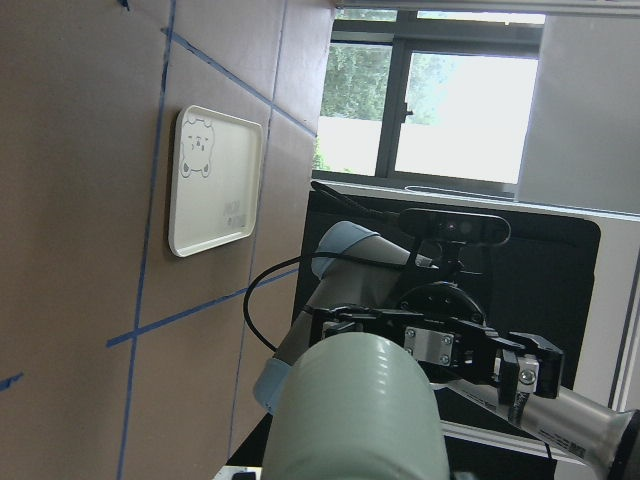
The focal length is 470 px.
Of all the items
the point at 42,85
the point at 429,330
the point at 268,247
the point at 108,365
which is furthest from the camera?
the point at 268,247

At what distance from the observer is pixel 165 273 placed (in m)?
0.674

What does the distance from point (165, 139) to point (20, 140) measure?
228mm

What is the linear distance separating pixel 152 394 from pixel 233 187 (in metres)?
0.378

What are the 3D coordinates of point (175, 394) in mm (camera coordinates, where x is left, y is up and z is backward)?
(235, -247, -755)

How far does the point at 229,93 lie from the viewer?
785 mm

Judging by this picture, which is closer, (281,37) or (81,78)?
(81,78)

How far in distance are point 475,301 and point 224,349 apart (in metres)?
0.690

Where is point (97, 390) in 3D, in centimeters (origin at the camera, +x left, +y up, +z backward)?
(26.9, -17.9, -56.1)

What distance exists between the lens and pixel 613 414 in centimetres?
60.1

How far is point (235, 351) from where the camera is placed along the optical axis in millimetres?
986

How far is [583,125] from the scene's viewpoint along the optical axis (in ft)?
7.676

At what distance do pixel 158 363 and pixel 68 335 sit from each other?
0.206 m

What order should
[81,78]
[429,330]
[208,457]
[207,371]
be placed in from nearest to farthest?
[429,330] < [81,78] < [207,371] < [208,457]

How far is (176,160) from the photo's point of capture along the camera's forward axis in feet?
2.122

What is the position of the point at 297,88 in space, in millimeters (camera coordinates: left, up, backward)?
(56, 376, -1134)

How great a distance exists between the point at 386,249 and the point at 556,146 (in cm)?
227.4

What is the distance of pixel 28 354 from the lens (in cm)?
45.0

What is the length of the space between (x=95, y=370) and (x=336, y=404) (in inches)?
19.67

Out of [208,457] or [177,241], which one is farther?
[208,457]

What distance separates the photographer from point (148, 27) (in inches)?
21.79

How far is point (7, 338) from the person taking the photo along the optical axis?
16.71 inches

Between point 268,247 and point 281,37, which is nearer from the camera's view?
point 281,37
